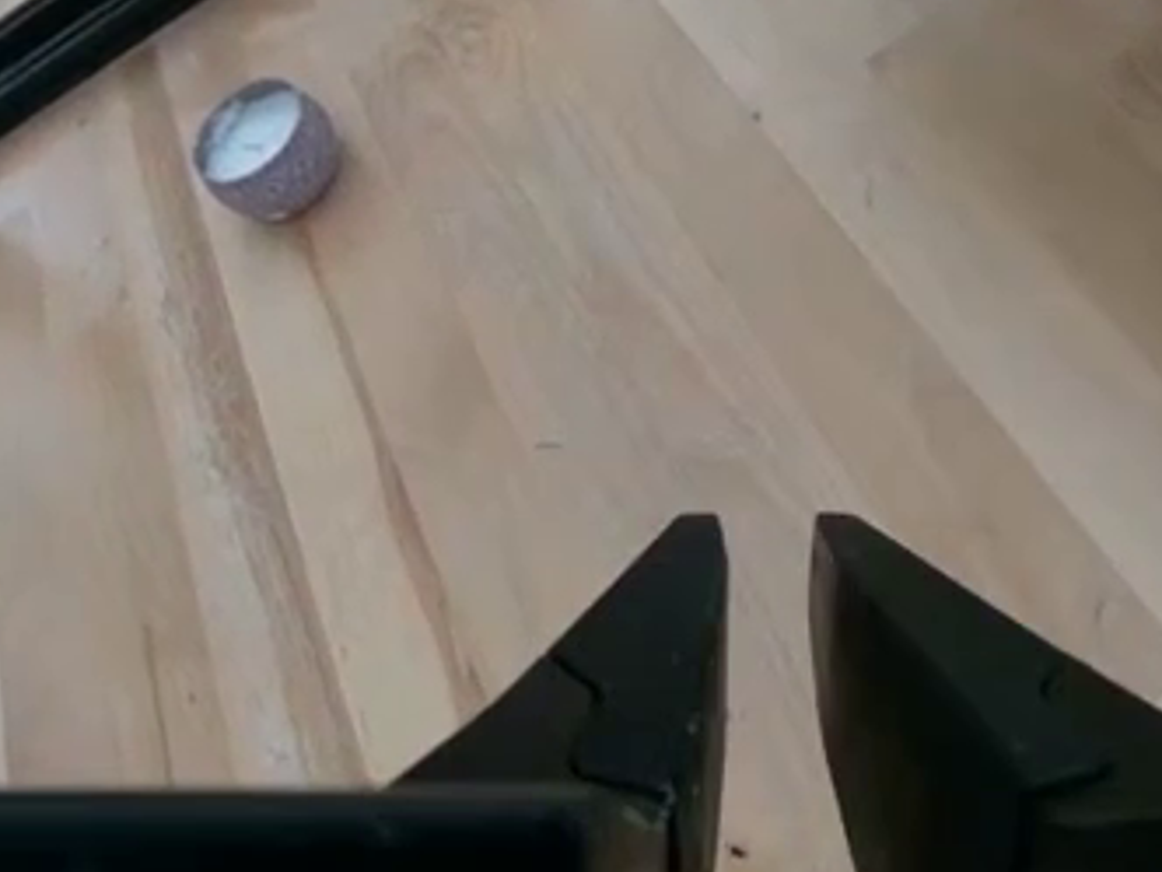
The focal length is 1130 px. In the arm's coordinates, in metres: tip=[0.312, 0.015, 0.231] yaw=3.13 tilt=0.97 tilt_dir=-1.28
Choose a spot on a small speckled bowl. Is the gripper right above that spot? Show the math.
Small speckled bowl: pixel (267, 145)
Spot straight below the gripper: (1050, 865)
Gap right in the picture ≈ -0.271 m
Gap up in the picture ≈ 0.297 m
Picture right, in the arm's axes = (cos(yaw), sin(yaw)) = (cos(3.13), sin(3.13)) = (-1.000, 0.012)
Picture up, in the arm's axes = (-sin(yaw), cos(yaw)) = (-0.012, -1.000)
Move = gap right × picture right + gap up × picture up = -0.271 × (-1.000, 0.012) + 0.297 × (-0.012, -1.000) = (0.267, -0.300) m
Target = tip + move = (0.312, 0.015) + (0.267, -0.300) = (0.579, -0.285) m
Distance to move = √(0.267² + (-0.300)²) = 0.402 m
Lined up (within 0.02 m)? 0.402 ≥ 0.02, so no
